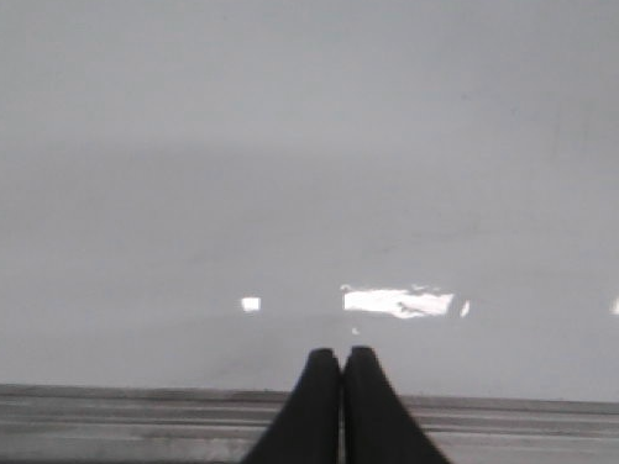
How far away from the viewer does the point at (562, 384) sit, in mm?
Its depth is about 160 mm.
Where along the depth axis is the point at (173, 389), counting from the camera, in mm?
The point at (173, 389) sits about 160 mm away.
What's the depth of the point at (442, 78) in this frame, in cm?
Around 16.2 cm.
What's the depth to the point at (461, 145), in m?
The camera is 0.161 m from the point at (461, 145).
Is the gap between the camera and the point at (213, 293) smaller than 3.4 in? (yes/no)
No
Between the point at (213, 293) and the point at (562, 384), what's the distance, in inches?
Estimated: 3.8 in.
